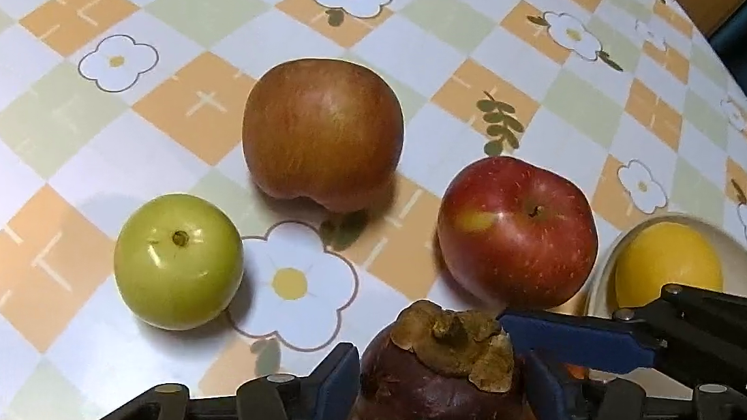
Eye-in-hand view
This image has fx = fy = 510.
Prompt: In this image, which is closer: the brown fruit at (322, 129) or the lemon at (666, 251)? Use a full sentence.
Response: In the depth comparison of the brown fruit at (322, 129) and the lemon at (666, 251), the closer one is the brown fruit.

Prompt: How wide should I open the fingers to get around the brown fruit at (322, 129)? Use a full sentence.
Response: The brown fruit at (322, 129) is roughly 6.2 centimeters across.

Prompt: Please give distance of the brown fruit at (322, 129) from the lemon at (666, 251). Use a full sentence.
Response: The Euclidean distance from the brown fruit at (322, 129) to the lemon at (666, 251) measures 15.6 centimeters.

